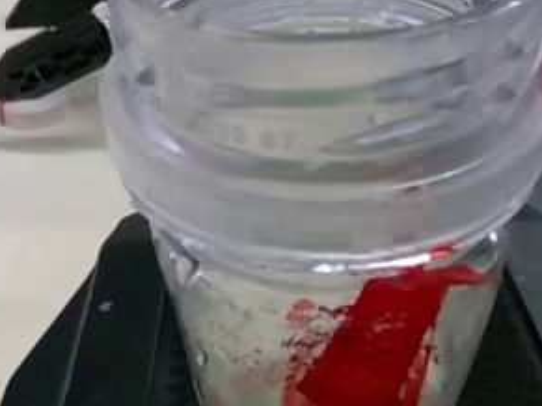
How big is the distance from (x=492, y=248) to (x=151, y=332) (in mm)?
30

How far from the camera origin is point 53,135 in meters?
0.381

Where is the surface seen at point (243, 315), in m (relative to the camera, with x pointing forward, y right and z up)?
(0.062, -0.002, -0.009)

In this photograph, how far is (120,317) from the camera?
0.065 metres

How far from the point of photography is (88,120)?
1.286 feet

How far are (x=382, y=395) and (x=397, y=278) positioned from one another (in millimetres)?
12

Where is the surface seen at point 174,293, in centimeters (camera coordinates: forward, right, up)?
(6.7, -0.9, -0.8)

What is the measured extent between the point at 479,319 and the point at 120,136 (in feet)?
0.115

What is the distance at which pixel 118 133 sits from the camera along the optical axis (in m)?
0.061

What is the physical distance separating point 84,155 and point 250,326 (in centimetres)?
31.9

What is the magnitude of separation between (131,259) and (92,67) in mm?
319

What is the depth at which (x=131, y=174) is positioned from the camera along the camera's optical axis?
0.200 feet

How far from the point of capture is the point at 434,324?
0.204 ft

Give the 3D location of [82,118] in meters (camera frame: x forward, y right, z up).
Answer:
(0.392, -0.102, 0.046)

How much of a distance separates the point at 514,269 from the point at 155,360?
33 millimetres

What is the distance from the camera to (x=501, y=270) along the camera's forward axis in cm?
6.6

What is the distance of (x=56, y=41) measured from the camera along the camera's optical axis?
1.202 feet

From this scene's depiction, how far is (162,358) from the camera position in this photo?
0.063 metres
